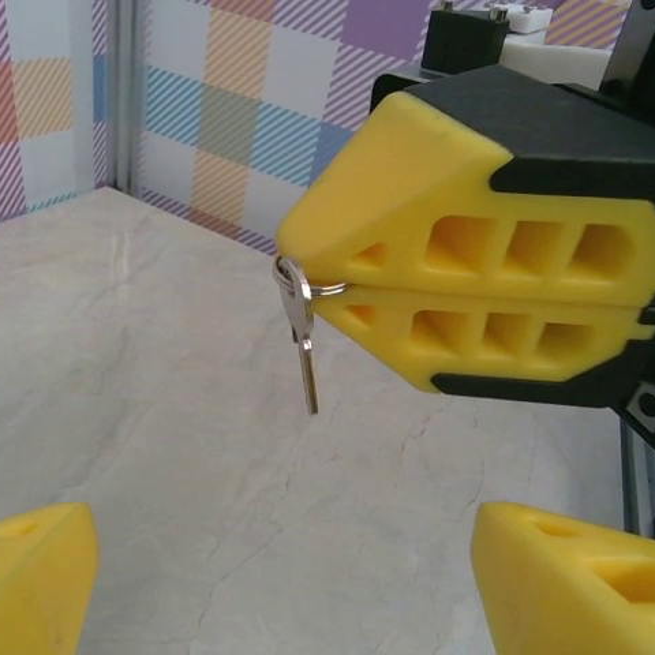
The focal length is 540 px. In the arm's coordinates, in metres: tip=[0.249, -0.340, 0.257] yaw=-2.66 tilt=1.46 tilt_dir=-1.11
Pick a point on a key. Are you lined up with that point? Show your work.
Key: pixel (298, 299)
Going straight down, the gripper lands: below the picture
Error right in the picture: about -0.004 m
Error up in the picture: about 0.022 m
Picture right, in the arm's axes = (cos(yaw), sin(yaw)) = (cos(-2.66), sin(-2.66)) = (-0.886, -0.463)
Picture up, in the arm's axes = (-sin(yaw), cos(yaw)) = (0.463, -0.886)
Move = error right * picture right + error up * picture up = -0.004 * (-0.886, -0.463) + 0.022 * (0.463, -0.886) = (0.014, -0.018) m
New position = tip + move = (0.249, -0.340) + (0.014, -0.018) = (0.263, -0.358) m
Length of the move = sqrt(0.014^2 + (-0.018)^2) = 0.023 m
Lined up (within 0.02 m)? 0.023 >= 0.02, so no
